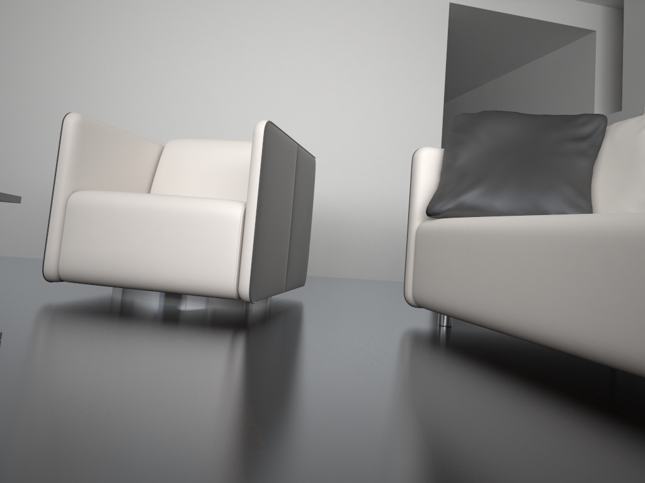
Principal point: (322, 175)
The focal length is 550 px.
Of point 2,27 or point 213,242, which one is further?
point 2,27

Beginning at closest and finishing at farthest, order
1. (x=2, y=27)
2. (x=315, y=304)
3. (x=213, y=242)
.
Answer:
(x=213, y=242) < (x=315, y=304) < (x=2, y=27)

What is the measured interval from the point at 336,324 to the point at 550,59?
4.53 m

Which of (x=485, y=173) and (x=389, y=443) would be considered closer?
(x=389, y=443)

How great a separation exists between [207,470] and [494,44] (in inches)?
208

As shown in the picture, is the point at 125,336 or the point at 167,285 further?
the point at 167,285

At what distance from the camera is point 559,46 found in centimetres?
527

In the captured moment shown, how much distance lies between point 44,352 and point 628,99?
14.9ft

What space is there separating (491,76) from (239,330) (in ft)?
17.9

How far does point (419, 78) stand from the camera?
4.38m

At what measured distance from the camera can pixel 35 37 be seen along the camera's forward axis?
3720mm

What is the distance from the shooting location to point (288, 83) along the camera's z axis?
4.12 meters

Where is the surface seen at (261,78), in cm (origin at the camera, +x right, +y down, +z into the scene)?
(-45, -71, 407)

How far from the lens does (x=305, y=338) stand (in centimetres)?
152

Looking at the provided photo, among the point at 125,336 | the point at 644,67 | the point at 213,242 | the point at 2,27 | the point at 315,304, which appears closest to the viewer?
the point at 125,336

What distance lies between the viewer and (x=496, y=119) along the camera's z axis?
2078 millimetres

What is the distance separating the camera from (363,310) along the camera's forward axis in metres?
2.25

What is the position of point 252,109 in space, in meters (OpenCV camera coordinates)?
(-0.51, -0.48, 4.03)

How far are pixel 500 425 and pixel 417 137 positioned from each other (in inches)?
139

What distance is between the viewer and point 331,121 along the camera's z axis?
4.17 meters

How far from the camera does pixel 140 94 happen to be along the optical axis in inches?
152

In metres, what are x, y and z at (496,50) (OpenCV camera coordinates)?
(1.72, -1.24, 5.50)

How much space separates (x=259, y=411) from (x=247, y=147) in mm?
1745
